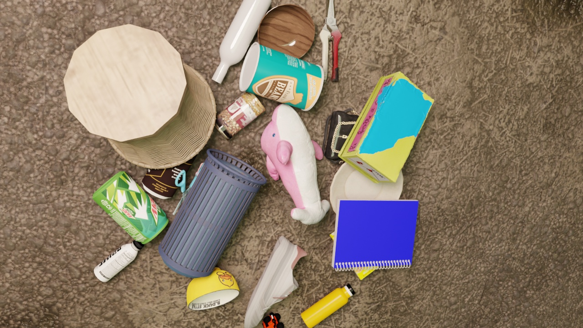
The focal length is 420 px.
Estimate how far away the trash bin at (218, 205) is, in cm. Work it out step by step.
Endpoints: (240, 159), (181, 275)
Real size: about 27.5 cm
Size in the image = sqrt((240 - 181)^2 + (275 - 159)^2) = 130 px
Distance = focal length * real size / size in the image = 420 * 27.5 / 130 = 88.8 cm
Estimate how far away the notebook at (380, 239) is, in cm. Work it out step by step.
Endpoints: (334, 235), (415, 235)
Real size: about 19.2 cm
Size in the image = 415 - 334 = 81 px
Distance = focal length * real size / size in the image = 420 * 19.2 / 81 = 99.6 cm
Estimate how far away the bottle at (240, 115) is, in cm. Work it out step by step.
Endpoints: (218, 131), (258, 99)
Real size: about 10.9 cm
Size in the image = sqrt((258 - 218)^2 + (131 - 99)^2) = 51 px
Distance = focal length * real size / size in the image = 420 * 10.9 / 51 = 89.8 cm
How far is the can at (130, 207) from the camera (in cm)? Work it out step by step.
Endpoints: (105, 182), (158, 234)
Real size: about 15.6 cm
Size in the image = sqrt((158 - 105)^2 + (234 - 182)^2) = 74 px
Distance = focal length * real size / size in the image = 420 * 15.6 / 74 = 88.5 cm
